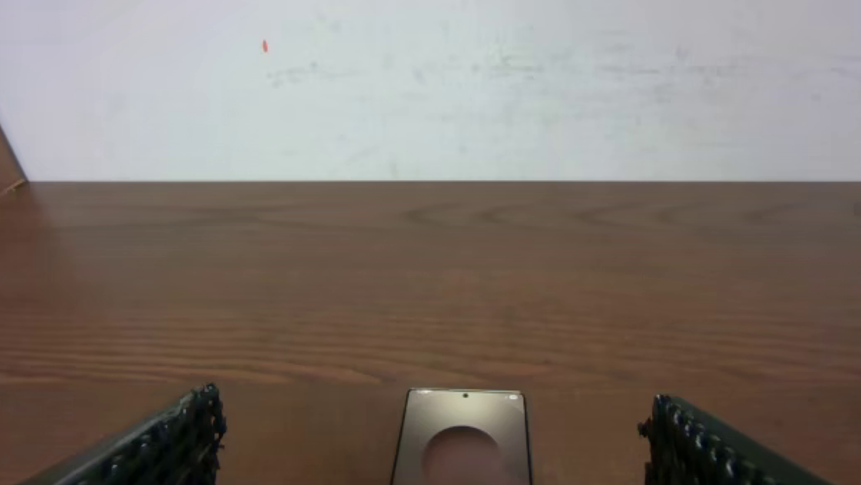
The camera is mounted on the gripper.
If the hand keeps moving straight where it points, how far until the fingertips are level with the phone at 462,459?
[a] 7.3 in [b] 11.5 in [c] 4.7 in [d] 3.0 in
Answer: [c] 4.7 in
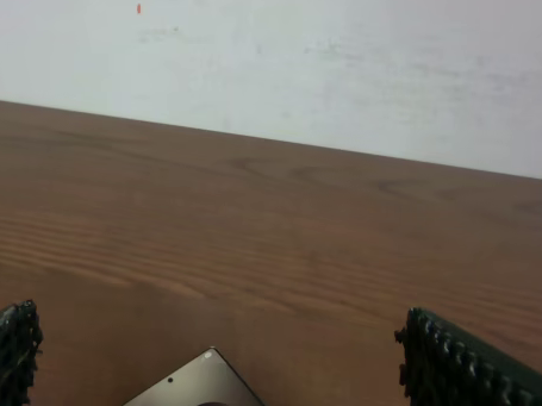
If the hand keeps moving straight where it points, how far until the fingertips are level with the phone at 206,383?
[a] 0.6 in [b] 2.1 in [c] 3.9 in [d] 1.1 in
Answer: [c] 3.9 in
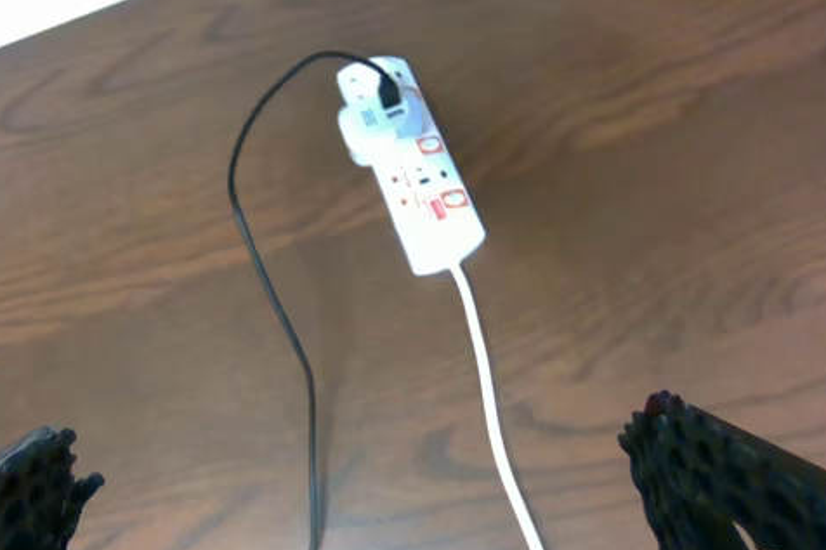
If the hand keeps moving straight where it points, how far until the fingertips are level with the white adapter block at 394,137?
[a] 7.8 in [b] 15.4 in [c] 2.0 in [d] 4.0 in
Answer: [b] 15.4 in
